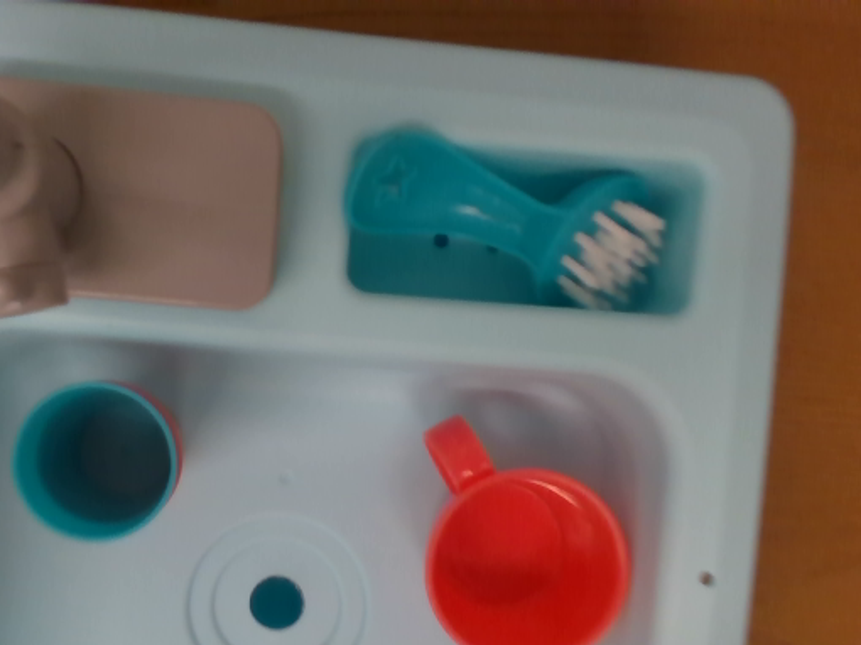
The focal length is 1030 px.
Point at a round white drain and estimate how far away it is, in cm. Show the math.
Pixel: (277, 590)
Edge pixels: (191, 623), (356, 564)
Size in the image = sqrt((356 - 191)**2 + (623 - 564)**2) = 175 px
True size ~ 5.8 cm
Depth = focal length * true size / size in the image = 1030 * 5.8 / 175 = 34.1 cm
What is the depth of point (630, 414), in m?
0.29
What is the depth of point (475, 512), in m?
0.33
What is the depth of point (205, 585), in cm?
33.9
